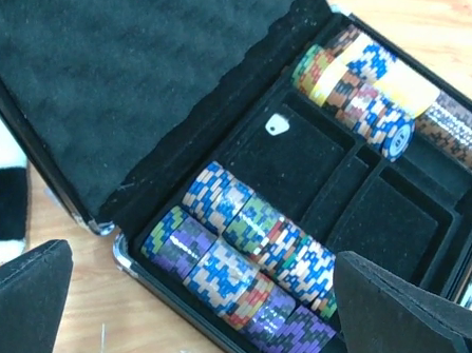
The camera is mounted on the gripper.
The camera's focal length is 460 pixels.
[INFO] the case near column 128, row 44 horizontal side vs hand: left
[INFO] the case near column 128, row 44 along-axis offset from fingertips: 15.1 centimetres
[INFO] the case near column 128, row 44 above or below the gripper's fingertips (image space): above
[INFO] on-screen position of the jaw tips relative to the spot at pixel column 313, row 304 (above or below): above
